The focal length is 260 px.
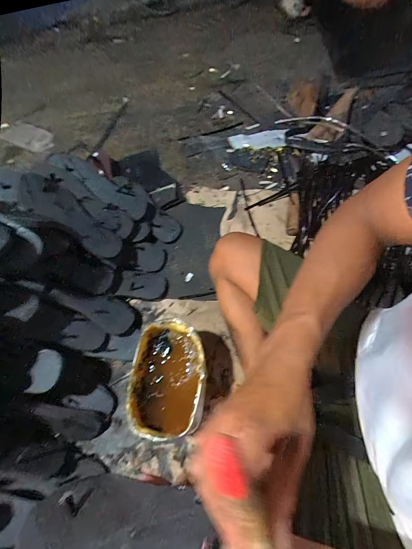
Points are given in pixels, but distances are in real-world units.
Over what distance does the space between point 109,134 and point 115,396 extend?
2.761 feet

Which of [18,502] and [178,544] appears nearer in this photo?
[178,544]

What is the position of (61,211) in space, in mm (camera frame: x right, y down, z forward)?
(-323, -141, 578)

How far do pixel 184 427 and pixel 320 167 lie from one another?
30.29 inches

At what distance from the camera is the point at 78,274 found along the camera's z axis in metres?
0.579

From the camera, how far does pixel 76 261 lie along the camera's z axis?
22.75 inches

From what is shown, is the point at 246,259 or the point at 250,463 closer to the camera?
the point at 250,463

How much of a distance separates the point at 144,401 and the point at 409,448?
1.332 feet

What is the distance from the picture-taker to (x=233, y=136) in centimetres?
86.2

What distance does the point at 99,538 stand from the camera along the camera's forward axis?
0.227 meters

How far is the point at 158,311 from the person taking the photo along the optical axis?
2.076ft

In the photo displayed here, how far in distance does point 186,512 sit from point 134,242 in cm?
54.5

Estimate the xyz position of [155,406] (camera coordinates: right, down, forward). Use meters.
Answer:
(-0.096, 0.249, 0.490)

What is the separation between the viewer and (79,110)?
0.923 meters

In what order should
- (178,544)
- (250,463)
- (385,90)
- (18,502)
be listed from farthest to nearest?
(385,90)
(18,502)
(178,544)
(250,463)

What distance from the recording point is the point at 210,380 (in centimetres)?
55.5

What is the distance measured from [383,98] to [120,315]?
1038 millimetres

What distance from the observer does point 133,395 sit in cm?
45.9

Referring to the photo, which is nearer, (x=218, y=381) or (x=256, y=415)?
(x=256, y=415)

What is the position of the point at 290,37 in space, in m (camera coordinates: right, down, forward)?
(0.186, -0.524, 0.573)

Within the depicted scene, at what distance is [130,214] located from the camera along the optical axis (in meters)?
0.670

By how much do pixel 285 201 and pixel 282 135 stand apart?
11.48 inches

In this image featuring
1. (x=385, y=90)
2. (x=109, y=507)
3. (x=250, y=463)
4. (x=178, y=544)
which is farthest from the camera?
(x=385, y=90)
